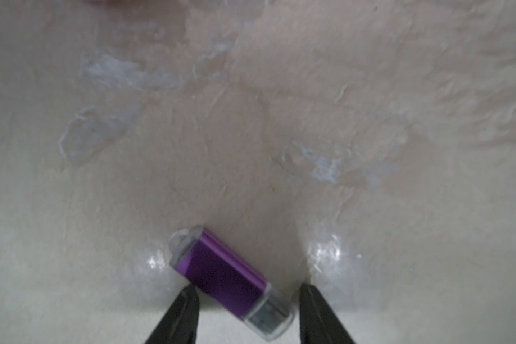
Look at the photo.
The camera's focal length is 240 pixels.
| range to the purple flash drive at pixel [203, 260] from gripper tips (metres) | 0.027 |
